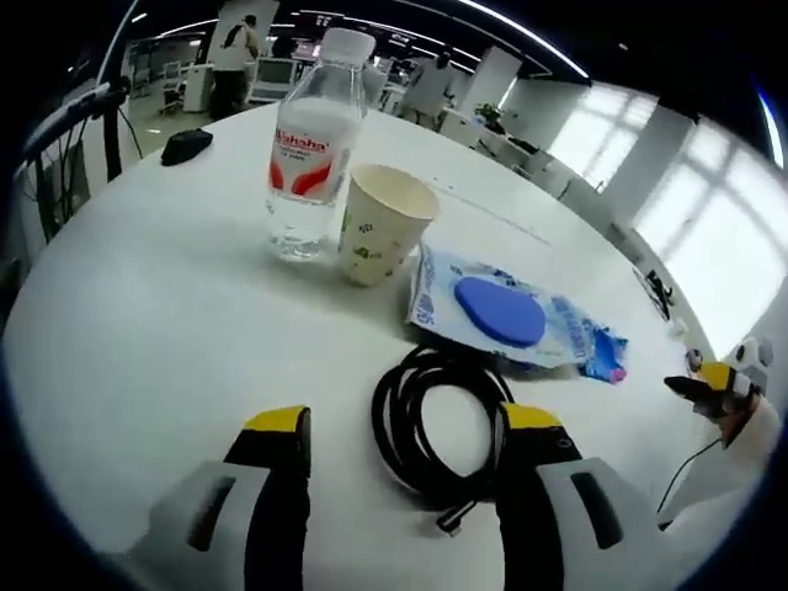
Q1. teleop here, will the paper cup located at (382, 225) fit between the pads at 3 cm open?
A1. no

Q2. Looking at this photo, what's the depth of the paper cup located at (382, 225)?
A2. 16.2 cm

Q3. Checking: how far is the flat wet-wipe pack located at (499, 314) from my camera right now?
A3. 23.3 cm

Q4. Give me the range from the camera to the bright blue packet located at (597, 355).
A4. 27.9 cm

